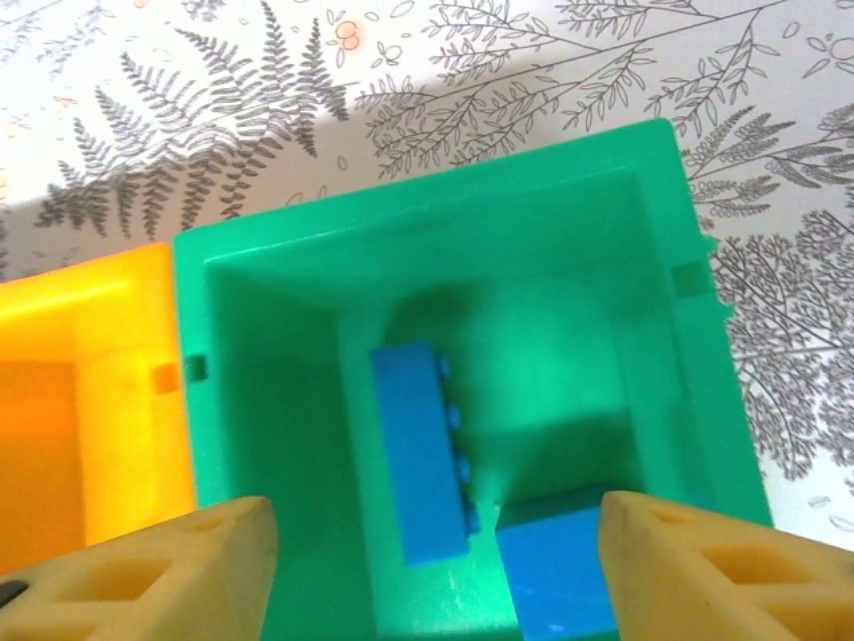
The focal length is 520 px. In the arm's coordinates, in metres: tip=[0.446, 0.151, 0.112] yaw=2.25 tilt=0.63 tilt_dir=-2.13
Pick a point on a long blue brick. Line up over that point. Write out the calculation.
Long blue brick: at (422, 454)
Going straight down, the gripper lands at: (495, 461)
Gap right in the picture ≈ -0.020 m
Gap up in the picture ≈ 0.004 m
Picture right, in the arm's axes = (cos(yaw), sin(yaw)) = (cos(2.25), sin(2.25)) = (-0.628, 0.778)
Picture up, in the arm's axes = (-sin(yaw), cos(yaw)) = (-0.778, -0.628)
Move = gap right × picture right + gap up × picture up = -0.020 × (-0.628, 0.778) + 0.004 × (-0.778, -0.628) = (0.009, -0.018) m
Goal = tip + move = (0.446, 0.151) + (0.009, -0.018) = (0.455, 0.133) m
Distance to move = √(0.009² + (-0.018)²) = 0.02012 m
Lined up before the move (within 0.02 m)? 0.02012 ≥ 0.02, so no
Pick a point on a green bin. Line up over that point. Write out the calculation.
Green bin: at (441, 200)
Going straight down, the gripper lands at: (495, 461)
Gap right in the picture ≈ 0.000 m
Gap up in the picture ≈ 0.065 m
Picture right, in the arm's axes = (cos(yaw), sin(yaw)) = (cos(2.25), sin(2.25)) = (-0.628, 0.778)
Picture up, in the arm's axes = (-sin(yaw), cos(yaw)) = (-0.778, -0.628)
Move = gap right × picture right + gap up × picture up = 0.000 × (-0.628, 0.778) + 0.065 × (-0.778, -0.628) = (-0.051, -0.041) m
Goal = tip + move = (0.446, 0.151) + (-0.051, -0.041) = (0.395, 0.110) m
Distance to move = √((-0.051)² + (-0.041)²) = 0.065 m
Lined up before the move (within 0.02 m)? 0.065 ≥ 0.02, so no
